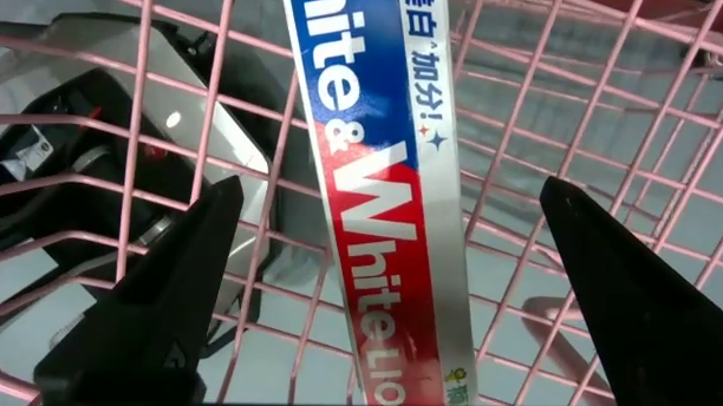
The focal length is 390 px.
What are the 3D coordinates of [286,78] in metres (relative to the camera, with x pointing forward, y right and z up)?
(0.664, -0.129, 0.214)

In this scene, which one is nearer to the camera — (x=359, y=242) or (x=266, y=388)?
(x=359, y=242)

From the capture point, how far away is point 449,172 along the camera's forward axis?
0.090 metres

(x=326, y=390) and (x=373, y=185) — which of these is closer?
(x=373, y=185)

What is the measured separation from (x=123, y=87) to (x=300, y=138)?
0.925 ft

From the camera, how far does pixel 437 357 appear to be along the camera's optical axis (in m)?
0.108

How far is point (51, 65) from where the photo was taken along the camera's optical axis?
0.517 meters

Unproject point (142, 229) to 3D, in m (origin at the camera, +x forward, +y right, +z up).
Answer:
(0.593, -0.339, -0.041)

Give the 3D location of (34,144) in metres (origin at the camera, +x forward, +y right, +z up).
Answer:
(0.594, -0.508, 0.091)

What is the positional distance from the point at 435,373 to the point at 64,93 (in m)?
0.677

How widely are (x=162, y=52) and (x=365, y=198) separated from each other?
519mm

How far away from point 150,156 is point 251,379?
0.520 meters

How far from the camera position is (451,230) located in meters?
0.095

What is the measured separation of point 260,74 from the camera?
658mm

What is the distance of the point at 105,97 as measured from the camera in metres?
0.553

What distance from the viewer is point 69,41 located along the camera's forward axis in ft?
1.648

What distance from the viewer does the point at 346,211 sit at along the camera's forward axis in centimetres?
9.1

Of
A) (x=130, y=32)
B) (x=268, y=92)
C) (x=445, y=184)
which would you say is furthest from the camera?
(x=268, y=92)

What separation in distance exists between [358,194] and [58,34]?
24.34 inches

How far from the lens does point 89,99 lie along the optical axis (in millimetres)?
563

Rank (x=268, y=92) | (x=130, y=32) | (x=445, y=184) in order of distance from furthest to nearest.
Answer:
(x=268, y=92), (x=130, y=32), (x=445, y=184)

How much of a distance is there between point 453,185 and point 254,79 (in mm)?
639

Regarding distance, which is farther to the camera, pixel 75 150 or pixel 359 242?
pixel 75 150
